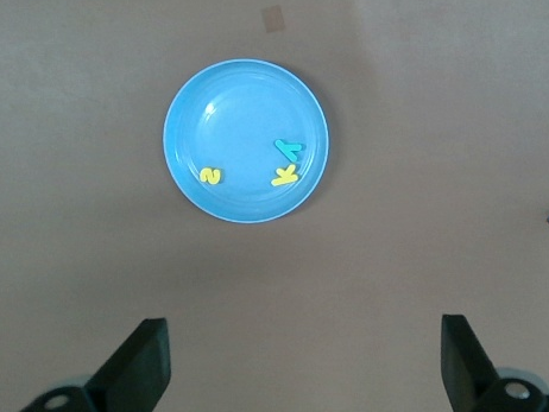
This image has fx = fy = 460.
**How far vertically does the blue plate at 244,121 sit from the gripper's forward line, in the gripper's own frame?**
6 cm up

**lateral offset of the blue plate at 244,121 from the gripper fingers?**
10 cm left

**Please estimate how far the blue plate at 244,121 lies ahead of the gripper tips along its pointing axis.**
41 cm

